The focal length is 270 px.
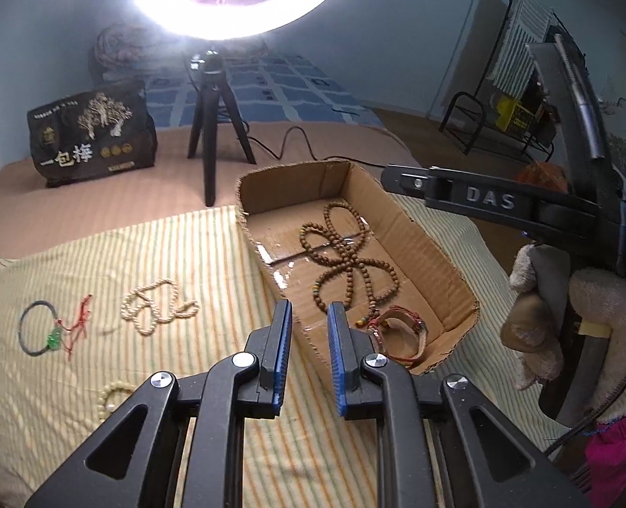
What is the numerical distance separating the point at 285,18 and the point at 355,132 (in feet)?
1.253

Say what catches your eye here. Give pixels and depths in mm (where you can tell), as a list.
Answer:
- cream bead bracelet [114,395]
- cream bead necklace [157,308]
- black tripod [210,133]: 301 mm
- brown bead necklace [346,262]
- open cardboard box [429,245]: 284 mm
- black printed bag [90,141]: 281 mm

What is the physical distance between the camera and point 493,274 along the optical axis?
1.196 ft

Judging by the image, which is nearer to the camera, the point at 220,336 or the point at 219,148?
the point at 220,336

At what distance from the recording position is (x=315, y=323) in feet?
0.845

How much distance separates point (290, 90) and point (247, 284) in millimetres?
717

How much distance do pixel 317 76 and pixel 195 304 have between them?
104.4 centimetres

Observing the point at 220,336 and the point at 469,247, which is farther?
the point at 469,247

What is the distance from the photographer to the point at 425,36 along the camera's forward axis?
50.32 inches

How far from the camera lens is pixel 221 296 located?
0.852ft

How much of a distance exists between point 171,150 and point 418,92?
6.401 feet

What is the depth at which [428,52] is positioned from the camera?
1.382 meters

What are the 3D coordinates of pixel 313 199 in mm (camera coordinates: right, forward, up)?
(0, 368, 76)

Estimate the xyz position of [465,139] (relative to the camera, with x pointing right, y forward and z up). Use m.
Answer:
(1.167, 1.670, 0.853)

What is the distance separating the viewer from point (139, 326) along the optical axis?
0.216 meters

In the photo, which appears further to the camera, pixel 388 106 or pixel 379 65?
pixel 388 106

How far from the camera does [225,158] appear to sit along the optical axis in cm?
41.4

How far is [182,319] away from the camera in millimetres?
234
